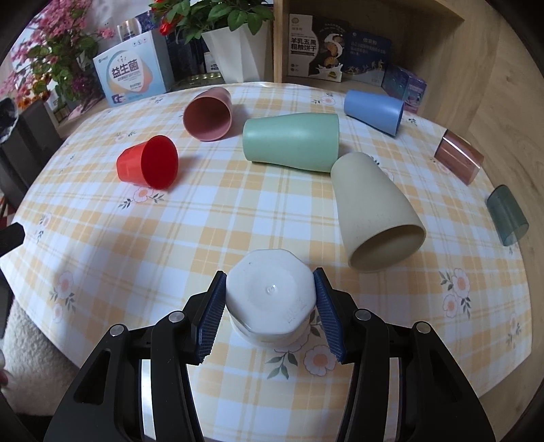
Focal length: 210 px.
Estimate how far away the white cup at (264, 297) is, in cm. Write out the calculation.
True size ≈ 4.7 cm
Opposite edges: (225, 299), (316, 296)
Size in the image = √((316 - 225)² + (299 - 296)²) = 91 px
Depth = focal length × true size / size in the image = 210 × 4.7 / 91 = 10.8 cm
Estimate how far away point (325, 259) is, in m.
0.187
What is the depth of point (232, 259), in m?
0.187
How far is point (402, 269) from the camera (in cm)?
17.9
